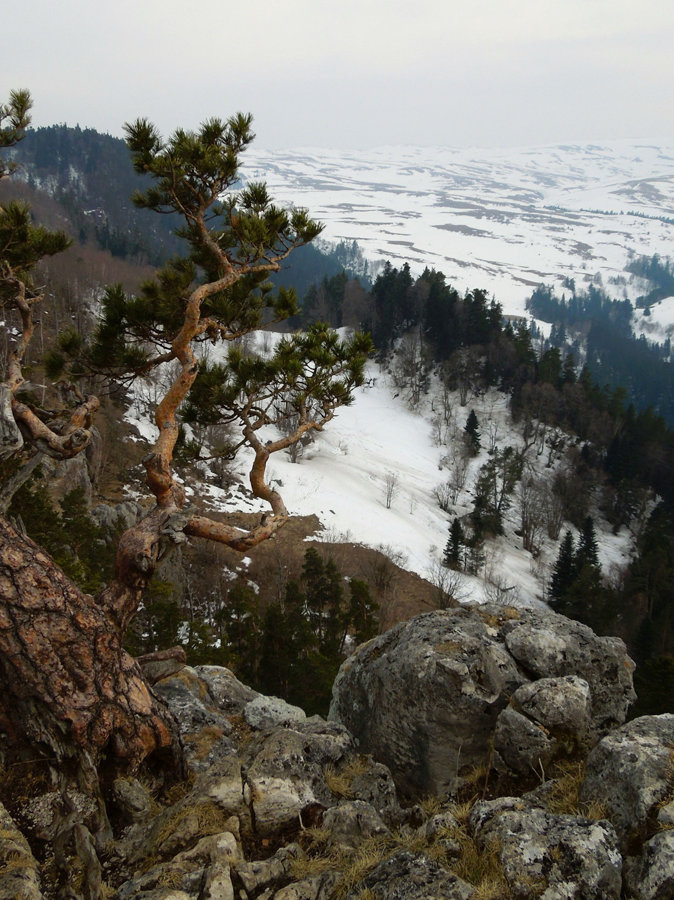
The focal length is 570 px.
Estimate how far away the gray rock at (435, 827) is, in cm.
490.6
